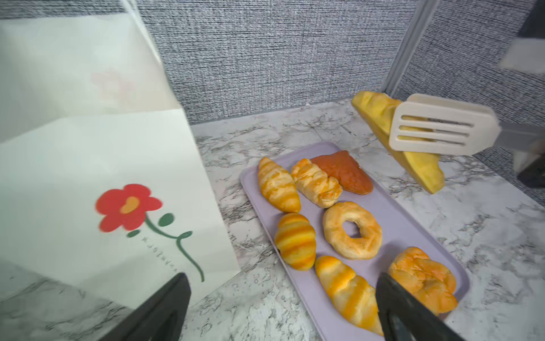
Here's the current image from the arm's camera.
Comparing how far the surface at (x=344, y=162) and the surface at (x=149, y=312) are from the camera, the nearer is the surface at (x=149, y=312).
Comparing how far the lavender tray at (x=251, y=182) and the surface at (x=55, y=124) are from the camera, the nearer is the surface at (x=55, y=124).
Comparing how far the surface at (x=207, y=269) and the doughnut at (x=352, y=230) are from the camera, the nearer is the surface at (x=207, y=269).
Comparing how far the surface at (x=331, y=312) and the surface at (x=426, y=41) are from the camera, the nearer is the surface at (x=331, y=312).
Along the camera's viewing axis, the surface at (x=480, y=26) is 51.1 cm out.
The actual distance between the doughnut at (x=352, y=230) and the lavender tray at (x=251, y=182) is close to 22.1 cm.
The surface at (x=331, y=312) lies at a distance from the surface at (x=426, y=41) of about 80.9 cm.
